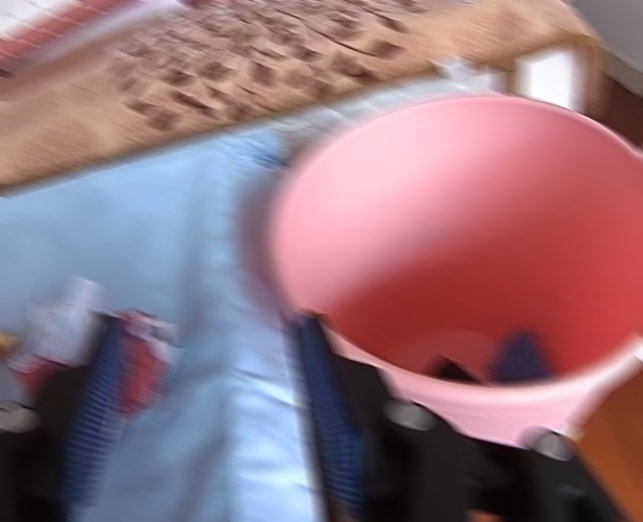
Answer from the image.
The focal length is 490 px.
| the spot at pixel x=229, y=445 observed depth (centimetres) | 19.1 |
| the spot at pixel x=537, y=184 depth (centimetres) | 31.7 |
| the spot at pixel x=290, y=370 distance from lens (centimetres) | 25.0 |
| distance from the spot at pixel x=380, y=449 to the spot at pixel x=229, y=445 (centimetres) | 12.6 |
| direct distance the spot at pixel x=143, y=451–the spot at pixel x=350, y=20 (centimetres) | 45.9 |
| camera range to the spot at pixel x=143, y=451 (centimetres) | 20.3 |
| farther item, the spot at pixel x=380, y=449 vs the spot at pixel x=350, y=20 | spot at pixel x=350, y=20 |
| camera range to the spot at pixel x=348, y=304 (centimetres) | 34.9 |
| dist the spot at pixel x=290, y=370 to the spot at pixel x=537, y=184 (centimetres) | 21.1 |
